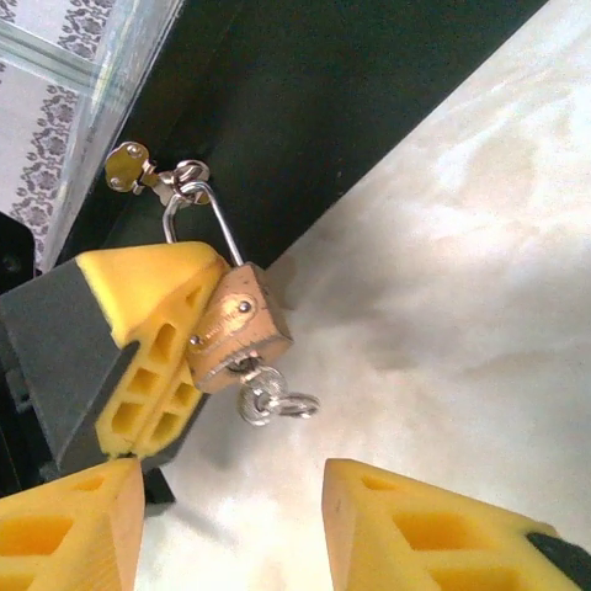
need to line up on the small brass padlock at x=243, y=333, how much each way 0.1 in right; 0.4 in up
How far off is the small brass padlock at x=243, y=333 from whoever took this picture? 5.0 in
